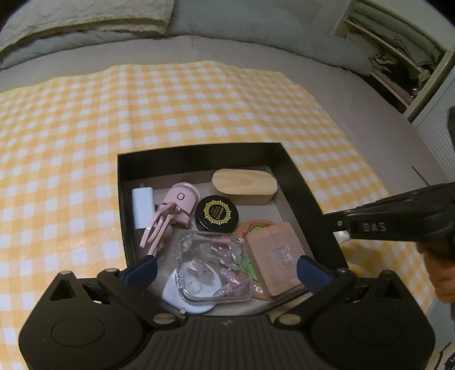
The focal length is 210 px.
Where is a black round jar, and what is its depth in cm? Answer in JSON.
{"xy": [217, 212], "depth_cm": 23.6}
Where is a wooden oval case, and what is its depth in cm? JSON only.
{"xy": [244, 182], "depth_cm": 26.1}
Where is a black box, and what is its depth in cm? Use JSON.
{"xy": [295, 176], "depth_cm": 24.3}
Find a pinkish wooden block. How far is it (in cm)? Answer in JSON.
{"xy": [277, 253], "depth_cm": 22.2}
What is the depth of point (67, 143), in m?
0.255
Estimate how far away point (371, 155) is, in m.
0.466
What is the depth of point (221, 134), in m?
0.339
